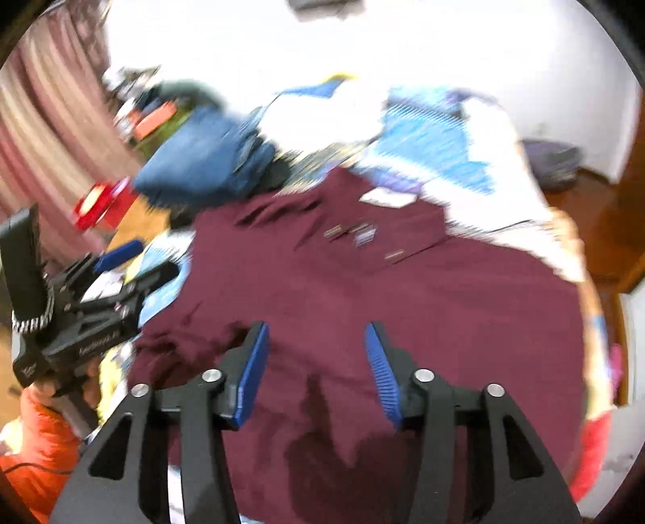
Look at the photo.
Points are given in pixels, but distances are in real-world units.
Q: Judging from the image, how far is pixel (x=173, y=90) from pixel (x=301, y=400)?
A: 175 cm.
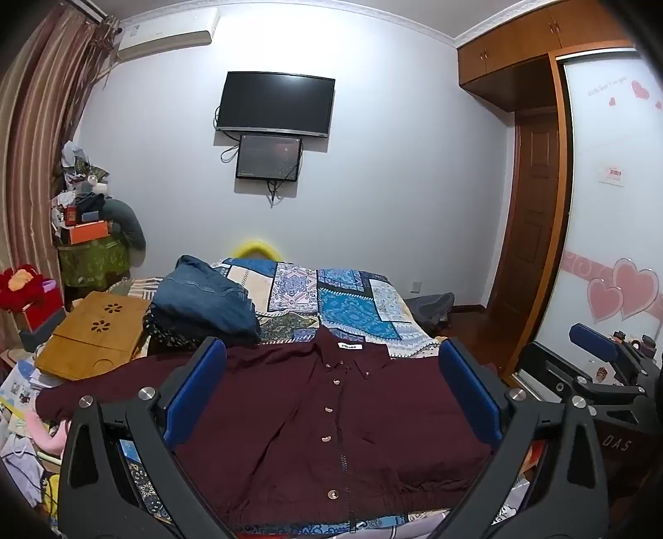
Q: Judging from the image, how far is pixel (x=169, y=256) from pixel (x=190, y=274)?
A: 127 cm.
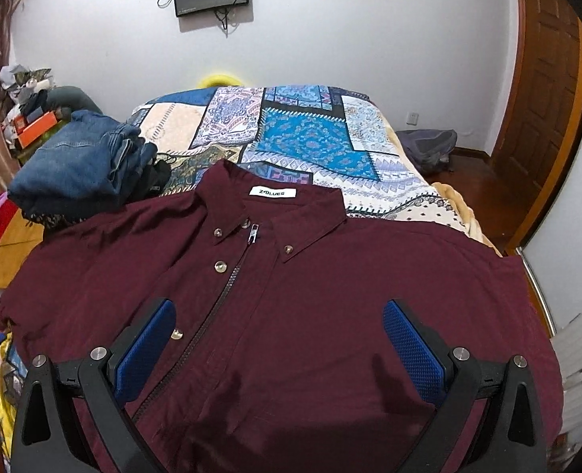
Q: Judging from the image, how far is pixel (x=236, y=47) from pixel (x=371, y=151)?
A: 109 cm.
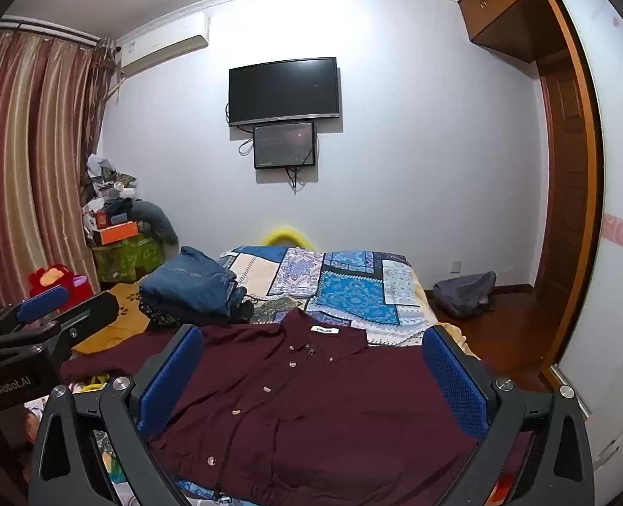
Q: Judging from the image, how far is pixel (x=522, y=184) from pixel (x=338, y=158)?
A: 150 cm.
